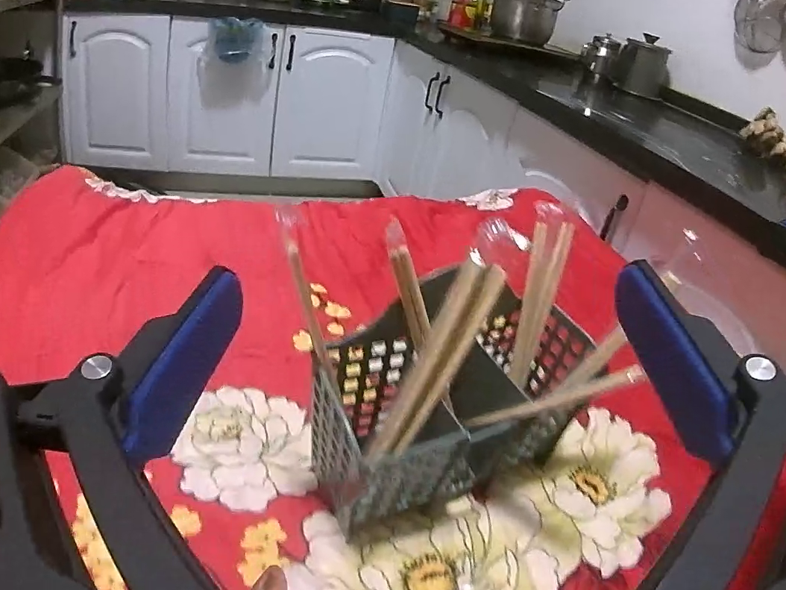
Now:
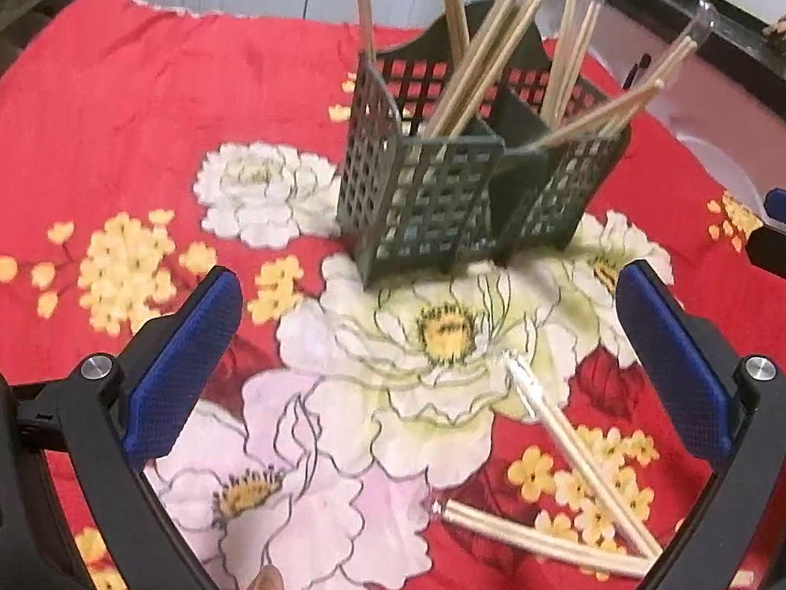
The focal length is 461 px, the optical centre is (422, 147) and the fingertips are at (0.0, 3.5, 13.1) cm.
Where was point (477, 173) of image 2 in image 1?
[445, 458]
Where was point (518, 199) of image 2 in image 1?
[491, 453]
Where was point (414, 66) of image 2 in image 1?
[372, 347]
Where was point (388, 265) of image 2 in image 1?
[367, 522]
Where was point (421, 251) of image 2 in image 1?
[399, 508]
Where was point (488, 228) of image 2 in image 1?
[465, 470]
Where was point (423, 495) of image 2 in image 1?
out of view
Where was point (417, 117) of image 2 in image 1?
[378, 398]
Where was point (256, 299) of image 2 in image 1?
[245, 562]
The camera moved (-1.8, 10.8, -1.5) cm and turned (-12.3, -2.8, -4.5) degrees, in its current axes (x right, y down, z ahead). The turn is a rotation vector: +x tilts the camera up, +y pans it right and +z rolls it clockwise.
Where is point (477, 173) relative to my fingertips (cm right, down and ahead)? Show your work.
In image 1: (445, 458)
Lens distortion: too large to triangulate
Estimated depth ~ 25.5 cm
Right of the camera = (x - centre x) * depth / focal length = (477 - 422) * 25.5 / 461 = 3.0 cm
Down from the camera = (y - centre y) * depth / focal length = (173 - 147) * 25.5 / 461 = 1.4 cm
From the fingertips = (right, down, depth) - fingertips = (3.0, 1.4, 25.5) - (0.0, 3.5, 13.1) = (3.0, -2.1, 12.4) cm
Between the fingers? no
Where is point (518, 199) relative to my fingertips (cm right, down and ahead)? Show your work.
In image 1: (491, 453)
Lens distortion: too large to triangulate
Estimated depth ~ 29.1 cm
Right of the camera ~ 6.2 cm
Down from the camera ~ 3.4 cm
From the fingertips = (right, down, depth) - fingertips = (6.2, 3.4, 29.1) - (0.0, 3.5, 13.1) = (6.2, -0.1, 16.0) cm
Between the fingers? no
